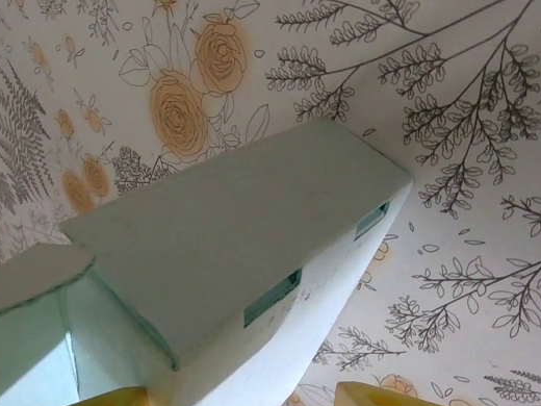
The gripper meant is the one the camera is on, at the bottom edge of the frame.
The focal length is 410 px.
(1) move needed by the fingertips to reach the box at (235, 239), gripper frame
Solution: 0.1 inches to the left, 1.4 inches up and 0.6 inches forward
